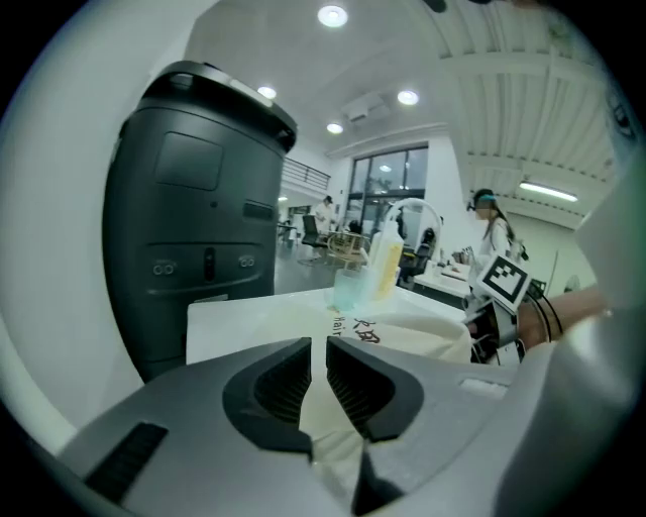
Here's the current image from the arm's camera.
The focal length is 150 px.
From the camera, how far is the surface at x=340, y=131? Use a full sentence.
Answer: Seen from the camera, the surface at x=340, y=131 lies at a depth of 4.58 metres.
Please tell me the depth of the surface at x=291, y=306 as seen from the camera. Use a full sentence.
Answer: The z-distance from the camera to the surface at x=291, y=306 is 0.34 metres.
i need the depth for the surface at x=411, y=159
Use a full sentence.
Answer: The surface at x=411, y=159 lies at roughly 4.20 metres from the camera.
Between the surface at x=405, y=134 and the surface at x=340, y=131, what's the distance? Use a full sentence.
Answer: Measured point to point, the surface at x=405, y=134 and the surface at x=340, y=131 are 2.27 metres apart.
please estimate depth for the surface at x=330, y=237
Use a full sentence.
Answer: The surface at x=330, y=237 has a depth from the camera of 3.16 metres.
